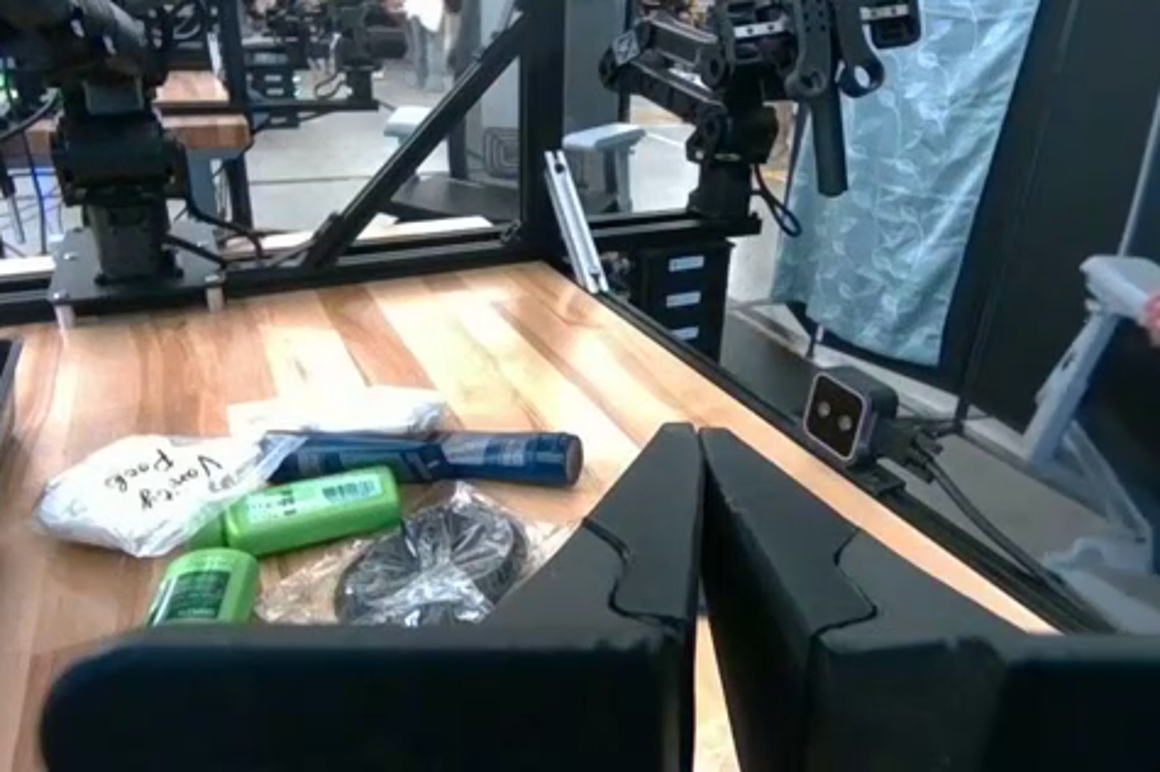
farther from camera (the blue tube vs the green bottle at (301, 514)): The blue tube.
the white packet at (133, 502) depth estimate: 0.379 m.
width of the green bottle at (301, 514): 0.032 m.
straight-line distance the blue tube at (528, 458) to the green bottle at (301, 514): 0.121 m.
